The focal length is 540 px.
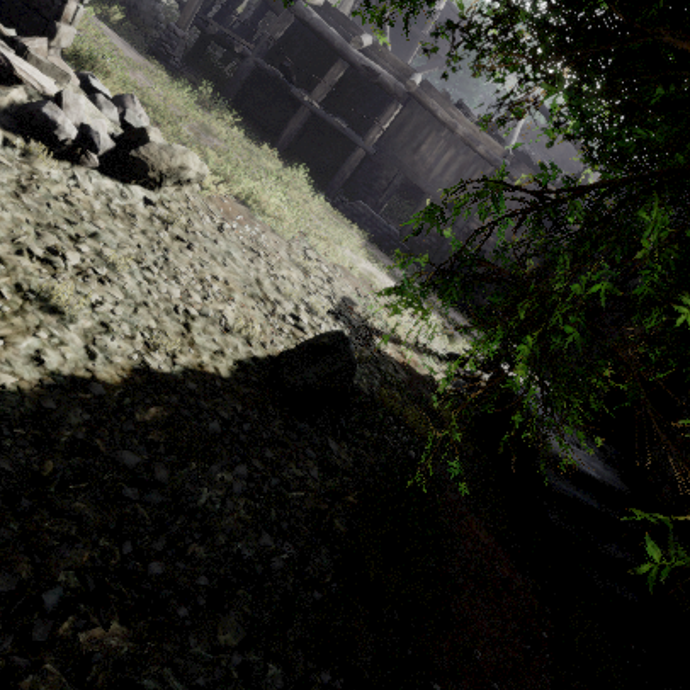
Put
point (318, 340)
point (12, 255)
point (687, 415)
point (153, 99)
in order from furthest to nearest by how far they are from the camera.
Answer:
point (153, 99) > point (687, 415) > point (318, 340) > point (12, 255)

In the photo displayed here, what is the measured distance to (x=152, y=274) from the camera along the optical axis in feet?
24.3

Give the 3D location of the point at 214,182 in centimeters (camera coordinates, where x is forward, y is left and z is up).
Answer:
(1147, 260, 337)

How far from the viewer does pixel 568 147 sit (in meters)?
37.8

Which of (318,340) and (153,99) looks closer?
(318,340)

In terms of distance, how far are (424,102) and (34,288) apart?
18203 mm

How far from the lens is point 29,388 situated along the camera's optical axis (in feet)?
16.2

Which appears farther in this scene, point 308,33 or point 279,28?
point 308,33

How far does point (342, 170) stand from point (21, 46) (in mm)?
12376

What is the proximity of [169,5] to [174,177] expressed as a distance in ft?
63.3

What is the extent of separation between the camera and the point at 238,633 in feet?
14.3

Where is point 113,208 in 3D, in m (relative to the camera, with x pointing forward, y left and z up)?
(8.01, 3.17, 1.94)

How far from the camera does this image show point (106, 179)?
327 inches

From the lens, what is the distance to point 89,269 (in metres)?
6.60

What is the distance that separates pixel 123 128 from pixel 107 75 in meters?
2.89

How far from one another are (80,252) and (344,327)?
4760 mm

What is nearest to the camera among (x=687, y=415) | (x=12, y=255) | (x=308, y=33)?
(x=12, y=255)

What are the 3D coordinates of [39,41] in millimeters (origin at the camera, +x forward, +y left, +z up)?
(8686, 4527, 4608)

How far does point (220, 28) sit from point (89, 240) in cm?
1453

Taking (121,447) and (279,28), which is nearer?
(121,447)

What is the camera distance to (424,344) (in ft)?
42.1

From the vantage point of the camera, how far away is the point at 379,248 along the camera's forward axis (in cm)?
1869

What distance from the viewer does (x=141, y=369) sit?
5918mm
